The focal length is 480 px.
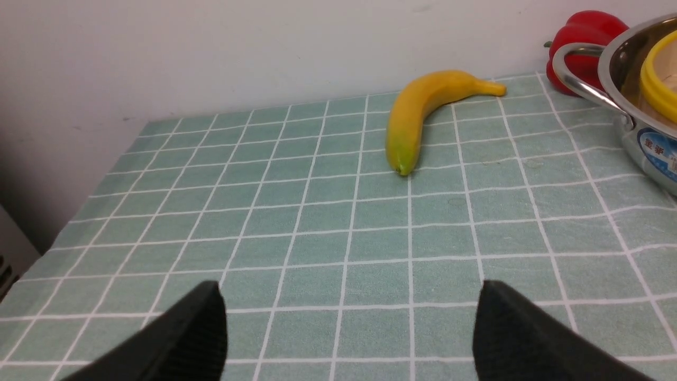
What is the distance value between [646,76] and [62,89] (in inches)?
25.25

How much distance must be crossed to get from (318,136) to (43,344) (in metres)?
0.309

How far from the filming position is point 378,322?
0.306m

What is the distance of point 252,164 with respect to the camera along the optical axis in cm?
50.0

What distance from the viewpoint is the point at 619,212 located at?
34.4 cm

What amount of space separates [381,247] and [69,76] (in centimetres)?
48.4

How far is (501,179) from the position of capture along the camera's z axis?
39.7 cm

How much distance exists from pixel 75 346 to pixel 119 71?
37.5 cm

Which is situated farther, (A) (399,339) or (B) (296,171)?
(B) (296,171)

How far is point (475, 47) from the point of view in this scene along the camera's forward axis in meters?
0.526

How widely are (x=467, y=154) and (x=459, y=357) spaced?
0.211 metres

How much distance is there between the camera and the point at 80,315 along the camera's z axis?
36.4cm

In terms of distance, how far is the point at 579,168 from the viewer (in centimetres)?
39.0

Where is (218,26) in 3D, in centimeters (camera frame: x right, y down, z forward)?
(-13.9, -19.3, 54.4)

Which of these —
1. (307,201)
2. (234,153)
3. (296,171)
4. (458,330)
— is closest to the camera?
(458,330)

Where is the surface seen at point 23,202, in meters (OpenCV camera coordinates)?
(-0.502, 0.010, 0.757)

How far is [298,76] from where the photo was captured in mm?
573

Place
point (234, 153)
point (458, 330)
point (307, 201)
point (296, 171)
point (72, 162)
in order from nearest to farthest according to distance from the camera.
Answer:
point (458, 330) → point (307, 201) → point (296, 171) → point (234, 153) → point (72, 162)

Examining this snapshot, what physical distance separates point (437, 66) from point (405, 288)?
12.29 inches

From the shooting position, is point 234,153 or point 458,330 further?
point 234,153

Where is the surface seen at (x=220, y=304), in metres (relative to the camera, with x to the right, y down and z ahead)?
(-0.028, 0.025, 0.112)

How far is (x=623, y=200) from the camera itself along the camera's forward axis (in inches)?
13.87

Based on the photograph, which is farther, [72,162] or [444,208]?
[72,162]
